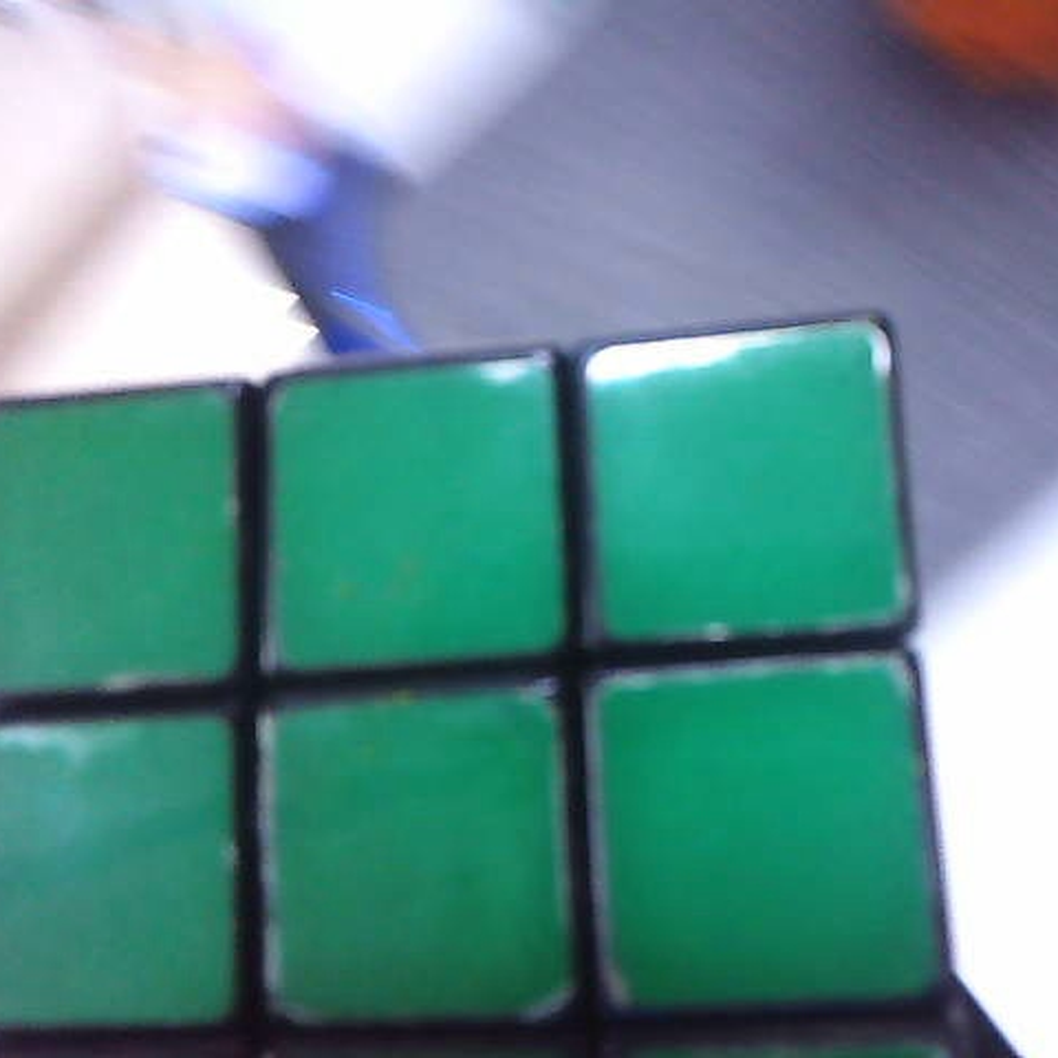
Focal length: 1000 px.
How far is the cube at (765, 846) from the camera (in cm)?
5.2
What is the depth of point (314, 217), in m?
0.380
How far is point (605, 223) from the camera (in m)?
0.330
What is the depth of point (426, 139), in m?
0.376
